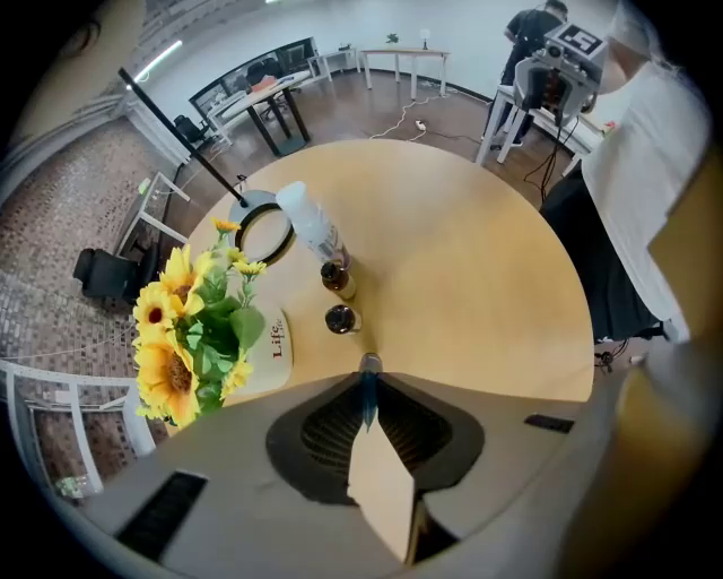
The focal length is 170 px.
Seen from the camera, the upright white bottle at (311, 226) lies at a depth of 14.7 centimetres.
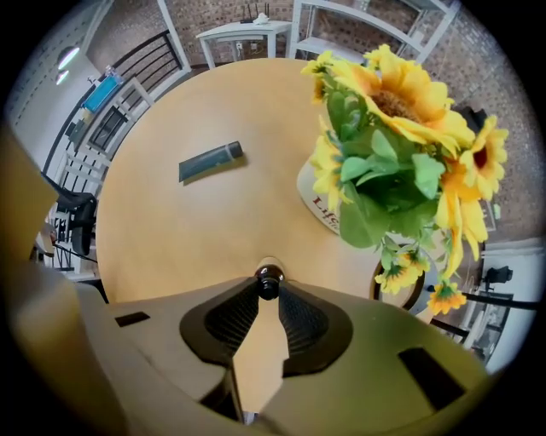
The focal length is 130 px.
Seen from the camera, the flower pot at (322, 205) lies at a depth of 14.7 centimetres.
